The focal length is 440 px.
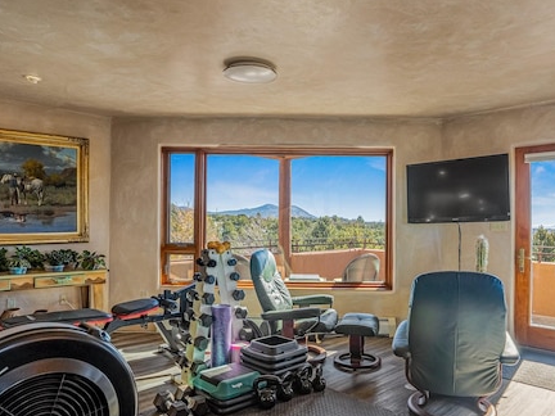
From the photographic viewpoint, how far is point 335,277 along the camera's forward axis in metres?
5.13

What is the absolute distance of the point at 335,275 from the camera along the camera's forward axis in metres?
5.14

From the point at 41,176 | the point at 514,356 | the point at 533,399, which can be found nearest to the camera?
the point at 514,356

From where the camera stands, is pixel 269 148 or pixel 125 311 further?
pixel 269 148

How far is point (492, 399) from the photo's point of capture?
305 centimetres

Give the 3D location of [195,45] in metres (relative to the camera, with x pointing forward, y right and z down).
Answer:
(2.99, -0.54, -1.08)

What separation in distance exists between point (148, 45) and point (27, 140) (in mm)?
2348

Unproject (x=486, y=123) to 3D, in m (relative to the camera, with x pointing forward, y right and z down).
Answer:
(4.61, 2.25, -0.90)

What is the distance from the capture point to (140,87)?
3983 mm

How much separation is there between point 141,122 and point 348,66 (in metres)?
2.78

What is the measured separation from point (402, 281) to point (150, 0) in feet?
12.5

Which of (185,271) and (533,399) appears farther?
(185,271)

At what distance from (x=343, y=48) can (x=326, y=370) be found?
261cm

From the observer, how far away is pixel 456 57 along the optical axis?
3.06m

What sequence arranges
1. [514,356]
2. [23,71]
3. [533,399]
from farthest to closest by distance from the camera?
[23,71], [533,399], [514,356]

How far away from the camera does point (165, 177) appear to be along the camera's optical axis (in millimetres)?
5197

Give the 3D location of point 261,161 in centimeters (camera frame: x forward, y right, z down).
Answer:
(523, -18, -55)

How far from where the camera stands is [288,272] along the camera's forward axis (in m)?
5.15

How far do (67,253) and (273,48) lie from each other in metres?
3.08

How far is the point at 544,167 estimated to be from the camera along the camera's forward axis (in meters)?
4.27

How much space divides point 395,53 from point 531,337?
10.6 ft

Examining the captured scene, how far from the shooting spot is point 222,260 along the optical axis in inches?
134

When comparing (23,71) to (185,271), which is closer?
(23,71)
